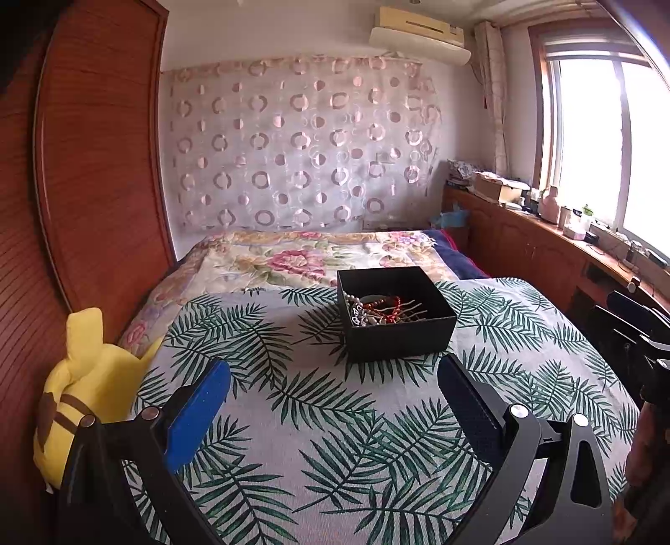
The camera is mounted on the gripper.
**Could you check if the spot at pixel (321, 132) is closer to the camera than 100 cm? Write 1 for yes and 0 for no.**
0

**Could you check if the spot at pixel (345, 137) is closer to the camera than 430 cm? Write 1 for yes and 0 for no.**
1

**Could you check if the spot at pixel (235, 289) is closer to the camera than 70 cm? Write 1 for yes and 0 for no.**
0

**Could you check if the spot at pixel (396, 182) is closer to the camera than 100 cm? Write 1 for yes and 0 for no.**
0

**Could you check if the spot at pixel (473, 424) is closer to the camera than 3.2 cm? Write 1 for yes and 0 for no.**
0

